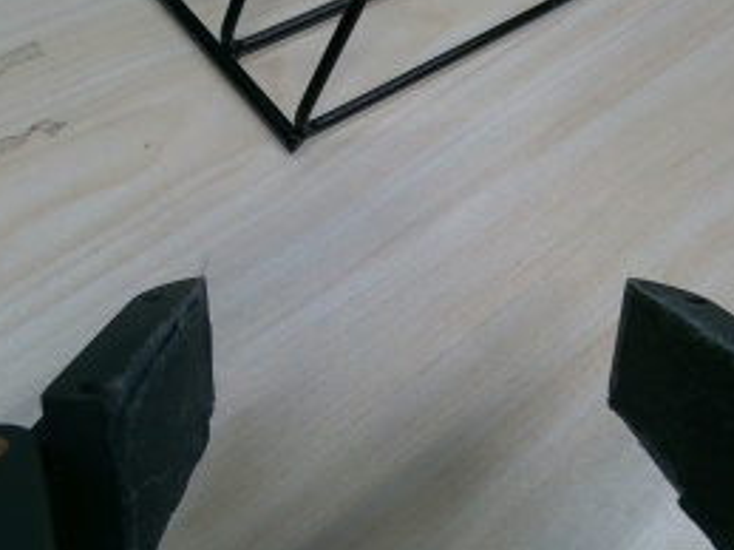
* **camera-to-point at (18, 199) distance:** 14.0 cm
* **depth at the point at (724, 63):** 19.2 cm
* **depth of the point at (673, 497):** 12.8 cm
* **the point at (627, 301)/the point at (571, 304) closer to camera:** the point at (627, 301)
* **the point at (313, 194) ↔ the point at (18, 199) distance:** 6.8 cm
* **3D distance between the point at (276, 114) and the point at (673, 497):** 12.6 cm
